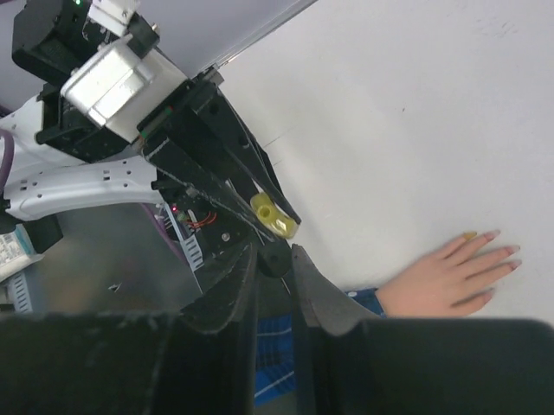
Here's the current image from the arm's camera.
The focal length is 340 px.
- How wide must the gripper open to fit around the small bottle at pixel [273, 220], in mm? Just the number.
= 17
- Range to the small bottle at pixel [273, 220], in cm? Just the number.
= 25.7
